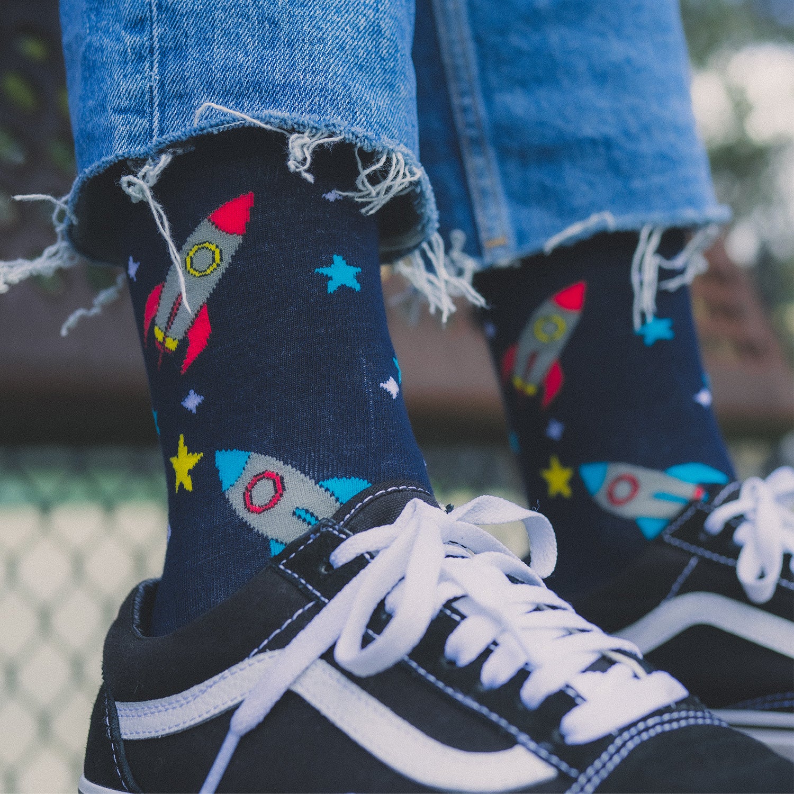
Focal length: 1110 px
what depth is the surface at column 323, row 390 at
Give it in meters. Roughly 0.437 m
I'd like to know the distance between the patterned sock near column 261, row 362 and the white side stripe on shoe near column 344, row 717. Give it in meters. Roughly 0.139 m
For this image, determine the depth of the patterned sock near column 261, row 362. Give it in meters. Roughly 0.436 m
